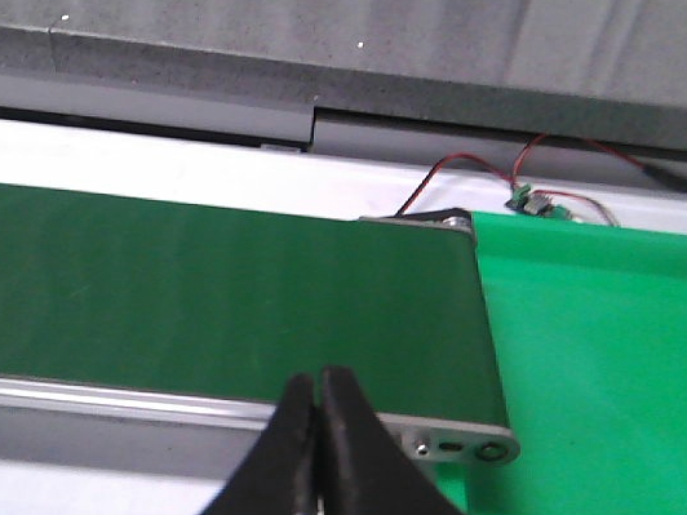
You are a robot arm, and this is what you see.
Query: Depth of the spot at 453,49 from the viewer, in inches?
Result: The camera is separated from the spot at 453,49 by 20.8 inches.
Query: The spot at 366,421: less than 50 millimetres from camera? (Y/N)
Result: N
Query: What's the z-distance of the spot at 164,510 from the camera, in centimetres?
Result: The spot at 164,510 sits 31.8 centimetres from the camera.
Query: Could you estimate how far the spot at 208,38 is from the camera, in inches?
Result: In this image, the depth of the spot at 208,38 is roughly 19.5 inches.
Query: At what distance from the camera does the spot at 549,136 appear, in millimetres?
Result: The z-distance from the camera to the spot at 549,136 is 527 millimetres.
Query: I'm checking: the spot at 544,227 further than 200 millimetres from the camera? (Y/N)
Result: Y
